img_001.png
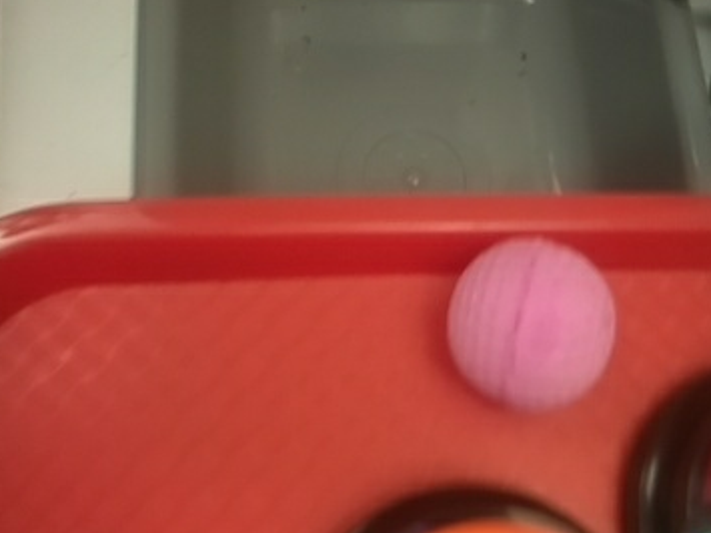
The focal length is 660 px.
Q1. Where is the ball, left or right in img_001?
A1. right

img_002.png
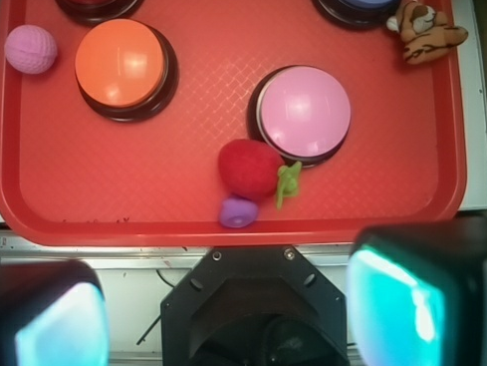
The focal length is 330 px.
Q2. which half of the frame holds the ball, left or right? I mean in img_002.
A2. left

